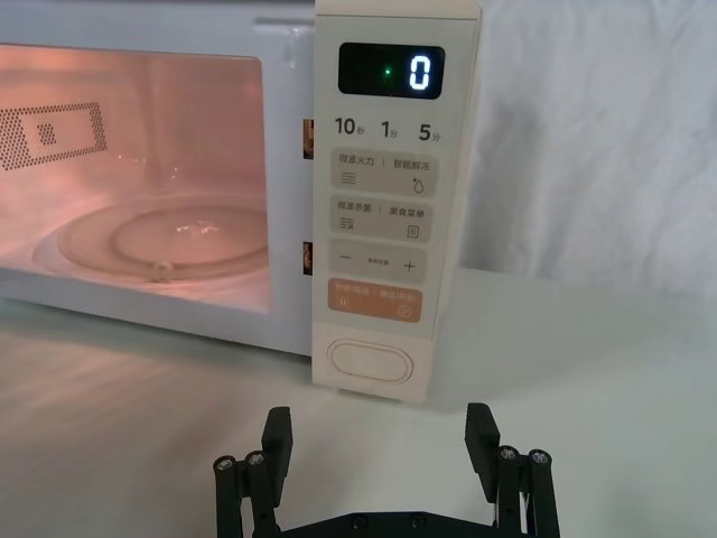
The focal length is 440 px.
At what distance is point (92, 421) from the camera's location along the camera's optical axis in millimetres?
284

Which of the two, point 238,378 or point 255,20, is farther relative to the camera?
point 238,378

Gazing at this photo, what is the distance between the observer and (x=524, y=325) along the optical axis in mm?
422

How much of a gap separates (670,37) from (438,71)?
1.451ft

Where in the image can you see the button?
[374,361]

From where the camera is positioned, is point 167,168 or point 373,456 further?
point 167,168

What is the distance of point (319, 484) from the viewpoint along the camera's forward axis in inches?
9.97

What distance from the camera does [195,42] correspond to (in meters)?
0.23

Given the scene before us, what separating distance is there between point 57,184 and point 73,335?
0.652ft

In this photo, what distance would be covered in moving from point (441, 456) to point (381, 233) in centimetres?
14.5

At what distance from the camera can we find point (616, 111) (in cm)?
51.9

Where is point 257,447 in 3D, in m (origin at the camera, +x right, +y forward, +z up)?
(-0.062, 0.273, -0.109)

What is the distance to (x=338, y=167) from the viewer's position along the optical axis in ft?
0.80

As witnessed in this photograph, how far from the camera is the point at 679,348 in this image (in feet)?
1.31

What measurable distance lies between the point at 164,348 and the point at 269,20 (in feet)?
0.85

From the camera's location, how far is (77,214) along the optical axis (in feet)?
1.59

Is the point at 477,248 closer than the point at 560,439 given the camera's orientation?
No

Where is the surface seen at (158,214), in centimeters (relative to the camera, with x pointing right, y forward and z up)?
(-22.6, 49.8, 6.5)
